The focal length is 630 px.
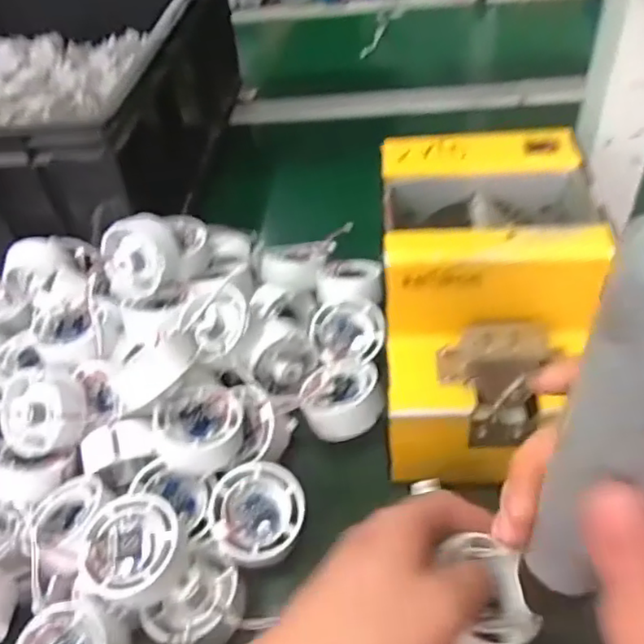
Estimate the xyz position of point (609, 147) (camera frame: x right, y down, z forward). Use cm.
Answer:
(20.0, -12.2, 44.1)

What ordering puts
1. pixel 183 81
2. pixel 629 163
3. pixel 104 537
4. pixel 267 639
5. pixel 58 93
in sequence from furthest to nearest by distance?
1. pixel 58 93
2. pixel 183 81
3. pixel 629 163
4. pixel 104 537
5. pixel 267 639

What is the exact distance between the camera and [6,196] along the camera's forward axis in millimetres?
496

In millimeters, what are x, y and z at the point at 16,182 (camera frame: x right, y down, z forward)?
(-235, -107, 487)

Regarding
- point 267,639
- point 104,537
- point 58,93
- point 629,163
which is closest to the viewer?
point 267,639

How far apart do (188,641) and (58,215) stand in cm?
33.4

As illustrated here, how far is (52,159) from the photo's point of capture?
478mm

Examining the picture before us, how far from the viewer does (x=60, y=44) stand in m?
0.814

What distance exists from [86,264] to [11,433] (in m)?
0.149

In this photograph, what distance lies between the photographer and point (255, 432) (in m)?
0.416

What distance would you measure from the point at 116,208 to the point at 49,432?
0.597ft

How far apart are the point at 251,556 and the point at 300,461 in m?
0.108

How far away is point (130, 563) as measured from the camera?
0.338 meters

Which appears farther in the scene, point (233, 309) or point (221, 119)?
point (221, 119)

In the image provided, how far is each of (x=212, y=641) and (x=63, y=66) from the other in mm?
692

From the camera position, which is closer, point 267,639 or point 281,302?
point 267,639

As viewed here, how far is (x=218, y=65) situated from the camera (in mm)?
775

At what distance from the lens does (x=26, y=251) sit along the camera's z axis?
512 mm

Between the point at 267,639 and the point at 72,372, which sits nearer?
the point at 267,639

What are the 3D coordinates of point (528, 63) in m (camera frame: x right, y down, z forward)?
(0.351, -0.439, 1.074)

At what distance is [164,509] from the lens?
0.350m

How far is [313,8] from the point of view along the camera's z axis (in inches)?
40.53

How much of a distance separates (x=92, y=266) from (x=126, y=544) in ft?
0.810
